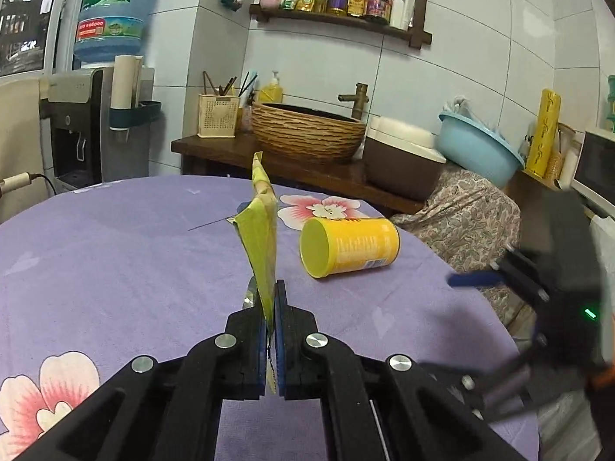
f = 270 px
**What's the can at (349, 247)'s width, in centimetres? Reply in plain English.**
For the can at (349, 247), the width is 6.2 cm.

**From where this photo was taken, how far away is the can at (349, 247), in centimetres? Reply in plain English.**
The z-distance from the camera to the can at (349, 247) is 29.0 cm.

